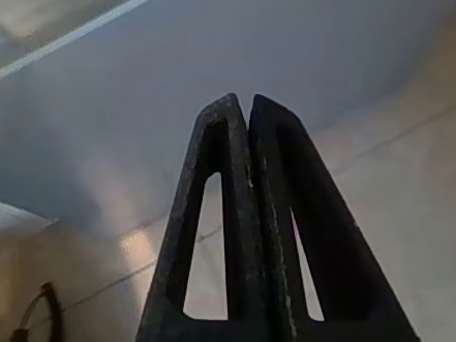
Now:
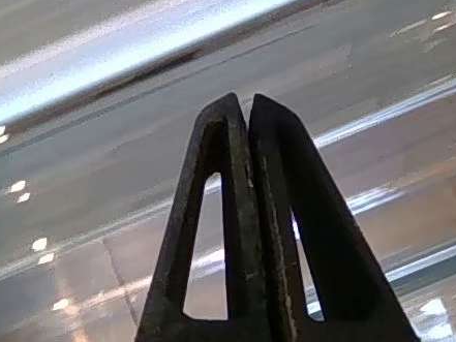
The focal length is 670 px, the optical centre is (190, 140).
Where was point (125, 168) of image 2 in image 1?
out of view
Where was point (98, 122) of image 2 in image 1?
out of view
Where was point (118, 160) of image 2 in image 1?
out of view
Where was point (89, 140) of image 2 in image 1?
out of view
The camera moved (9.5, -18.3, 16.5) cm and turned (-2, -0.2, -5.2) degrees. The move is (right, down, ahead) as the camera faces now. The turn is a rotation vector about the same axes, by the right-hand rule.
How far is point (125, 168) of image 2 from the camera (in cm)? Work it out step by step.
Same point in image 1: out of view, so can't triangulate
Depth: about 31.1 cm
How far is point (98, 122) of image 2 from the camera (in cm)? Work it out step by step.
Same point in image 1: out of view, so can't triangulate
Depth: about 31.1 cm
